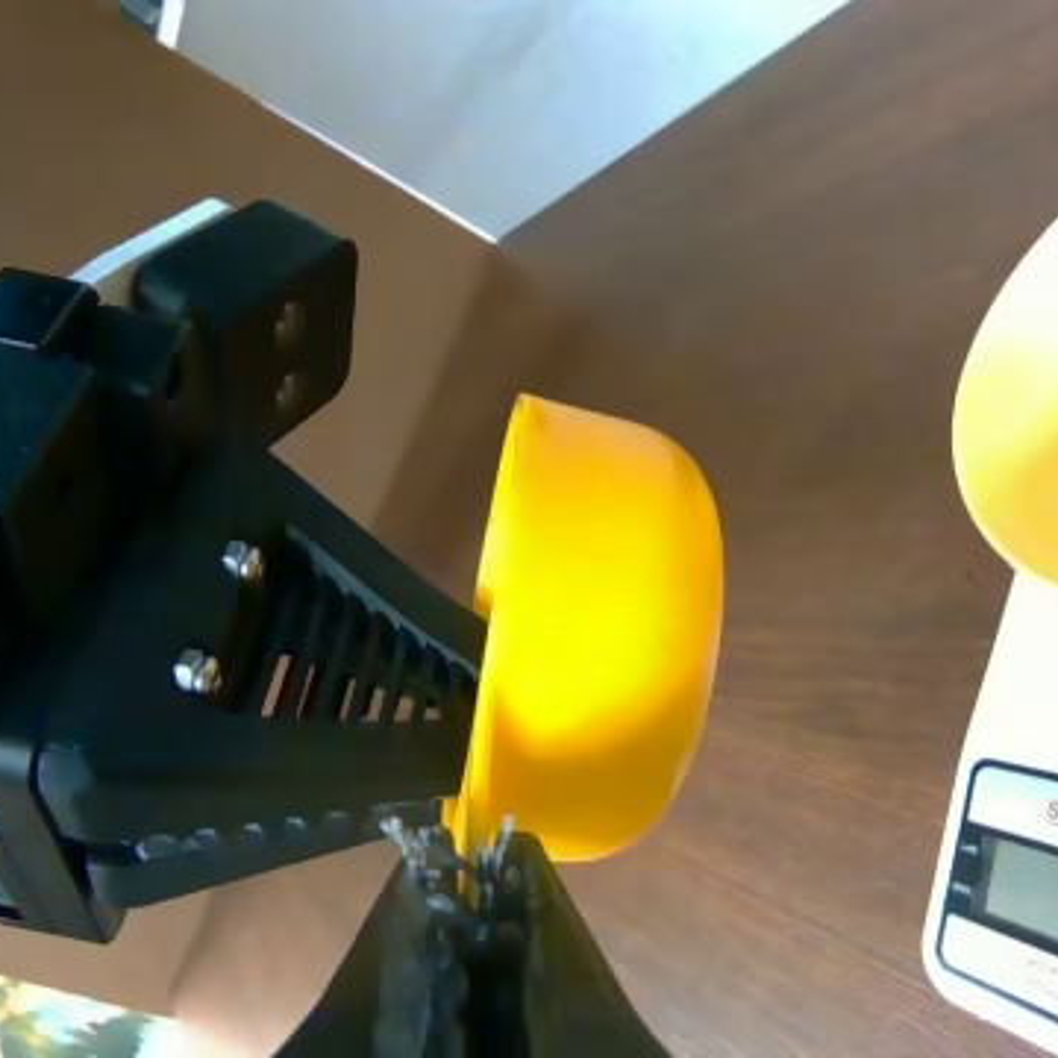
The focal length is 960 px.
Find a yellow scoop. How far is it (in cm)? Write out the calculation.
Pixel: (603, 556)
Edges: (566, 861), (622, 420)
Size in pixels = √((622 - 566)² + (861 - 420)²) = 445 px
Actual size ≈ 5.8 cm
Depth = focal length · actual size / size in pixels = 960 · 5.8 / 445 = 12.5 cm
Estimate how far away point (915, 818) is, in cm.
29.0
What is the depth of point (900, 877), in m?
0.285
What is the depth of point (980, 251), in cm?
37.5
